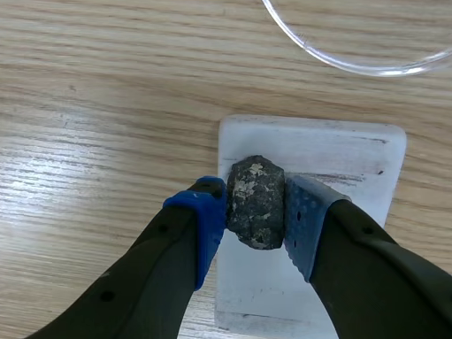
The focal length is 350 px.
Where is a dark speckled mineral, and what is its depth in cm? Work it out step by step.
Location: (256, 180)
Edge pixels: (228, 202), (283, 203)
Apparent size = sqrt((283 - 228)**2 + (203 - 202)**2) = 55 px
Real size ~ 2.1 cm
Depth = focal length * real size / apparent size = 350 * 2.1 / 55 = 13.4 cm
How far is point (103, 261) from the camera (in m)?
0.168
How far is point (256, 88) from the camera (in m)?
0.120
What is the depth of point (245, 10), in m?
0.109
